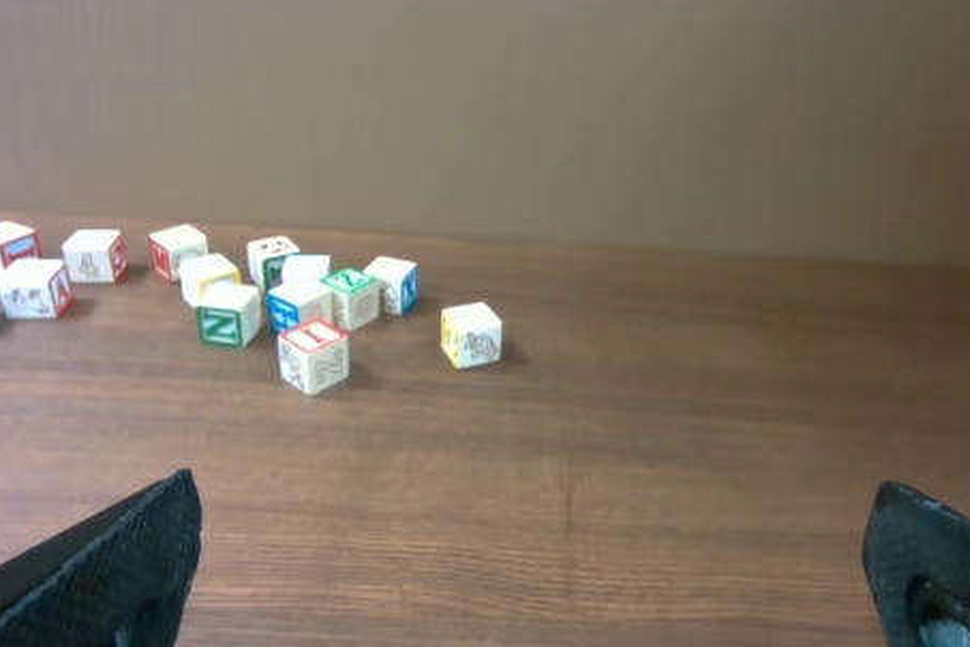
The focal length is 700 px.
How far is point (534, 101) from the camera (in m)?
0.596
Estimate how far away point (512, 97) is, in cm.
59.3
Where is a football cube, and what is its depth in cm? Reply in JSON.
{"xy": [33, 283], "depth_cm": 44.4}
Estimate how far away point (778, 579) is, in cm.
31.5
